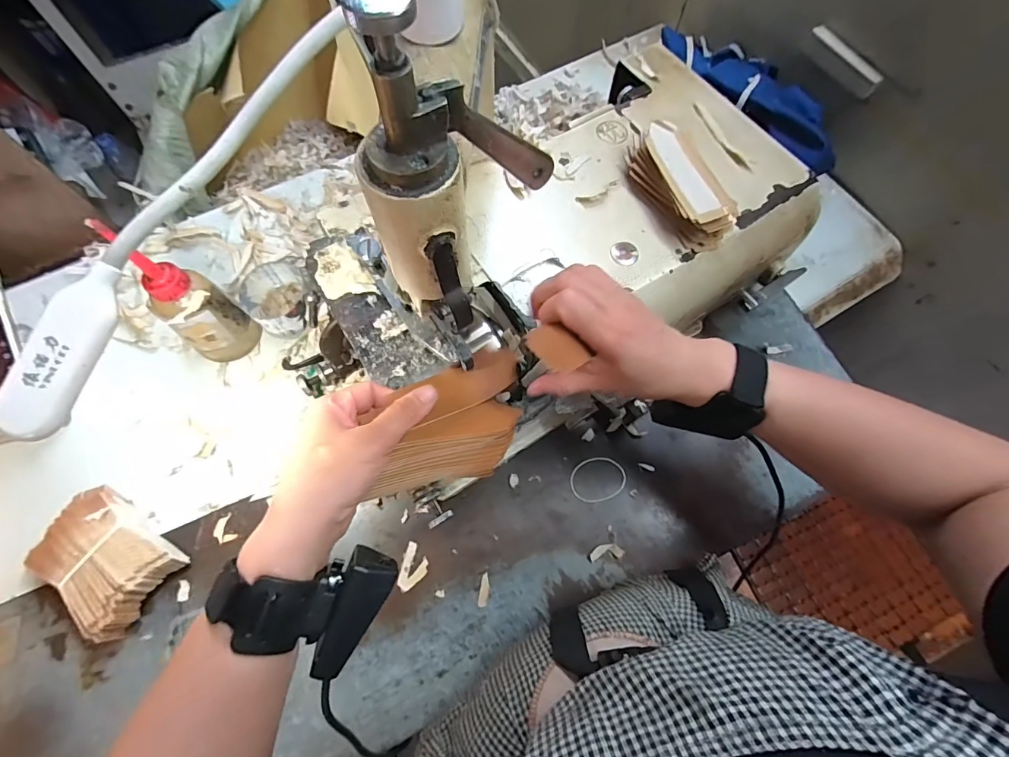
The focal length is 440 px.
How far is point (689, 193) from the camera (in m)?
0.376
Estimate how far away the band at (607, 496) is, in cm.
45.7
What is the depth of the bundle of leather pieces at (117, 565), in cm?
39.2
